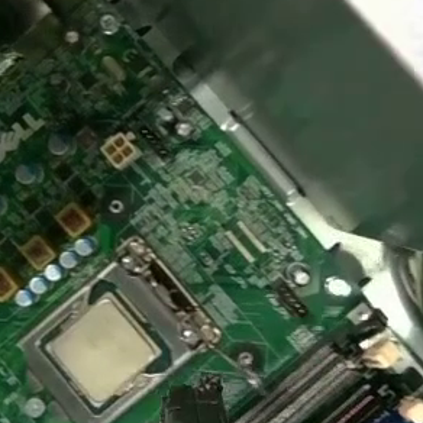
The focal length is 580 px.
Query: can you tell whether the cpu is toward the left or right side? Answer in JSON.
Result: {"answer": "left"}
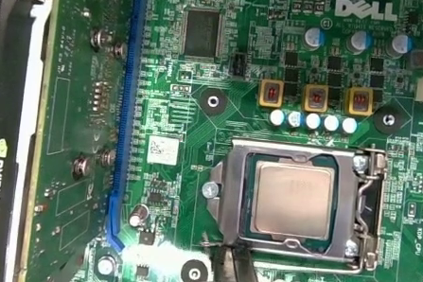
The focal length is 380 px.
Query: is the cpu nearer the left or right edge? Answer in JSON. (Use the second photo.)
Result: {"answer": "right"}
